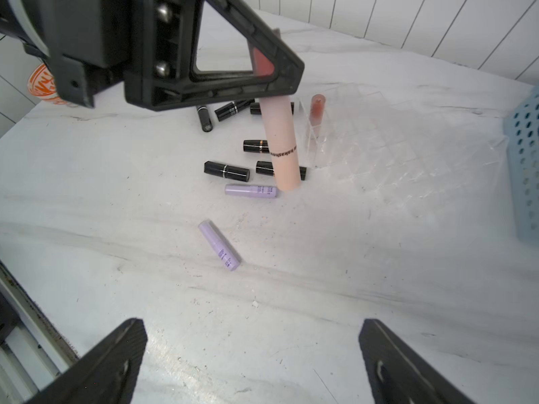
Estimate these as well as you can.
offset from gripper axis to the peach tube at (282, 146) = Right: 0.02 m / up: 0.04 m
approach-axis distance from fingertips to the peach tube at (282, 146) = 0.12 m
